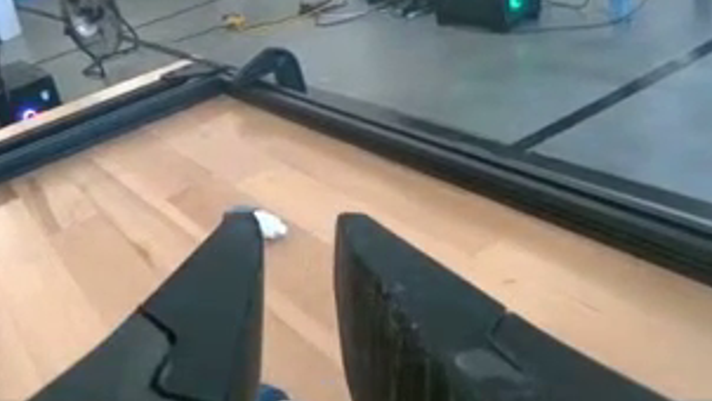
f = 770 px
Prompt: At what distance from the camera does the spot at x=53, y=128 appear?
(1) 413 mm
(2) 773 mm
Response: (2)

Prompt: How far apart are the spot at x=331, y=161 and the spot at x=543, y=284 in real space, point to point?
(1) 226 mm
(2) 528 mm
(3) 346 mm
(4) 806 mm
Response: (1)

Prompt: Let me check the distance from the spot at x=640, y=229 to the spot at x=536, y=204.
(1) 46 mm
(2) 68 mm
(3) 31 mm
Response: (2)

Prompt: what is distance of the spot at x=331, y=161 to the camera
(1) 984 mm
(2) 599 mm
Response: (2)

